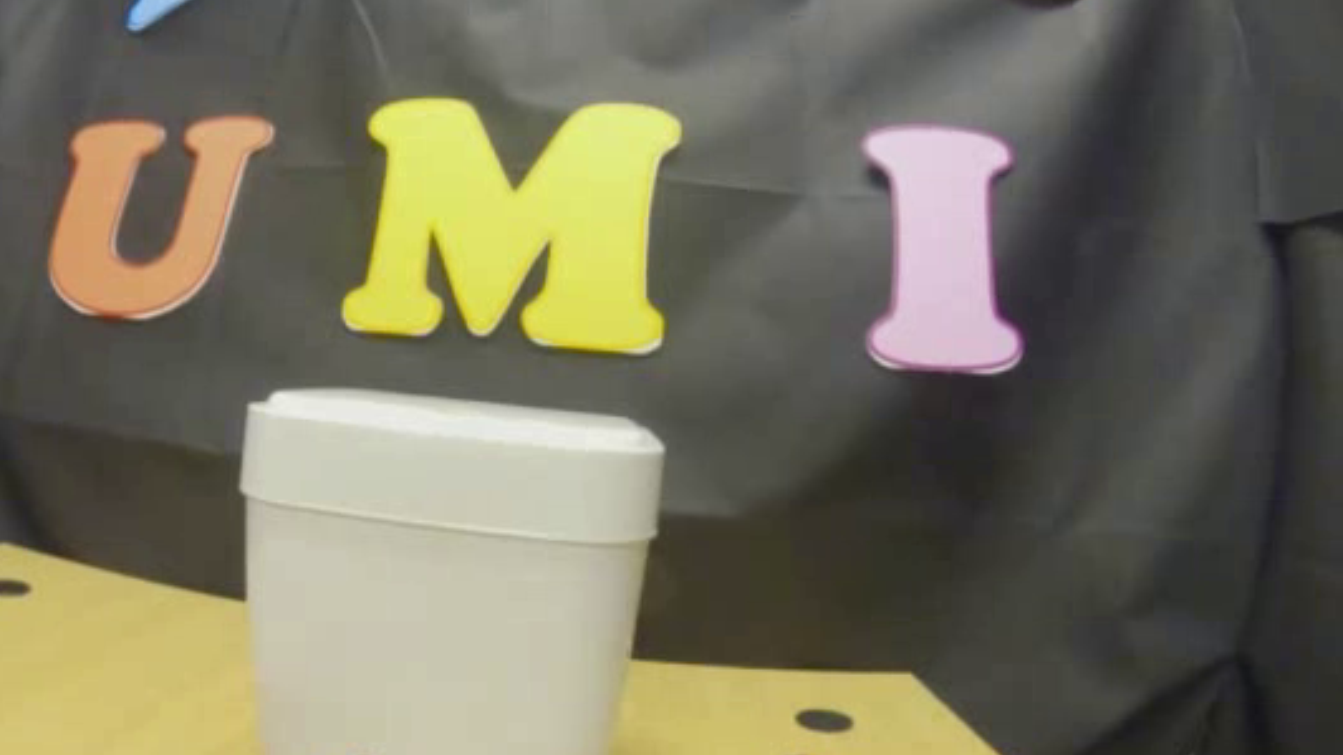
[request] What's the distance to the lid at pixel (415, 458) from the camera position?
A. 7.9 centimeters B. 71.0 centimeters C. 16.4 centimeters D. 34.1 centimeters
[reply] D
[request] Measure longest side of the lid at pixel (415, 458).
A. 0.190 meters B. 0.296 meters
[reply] A
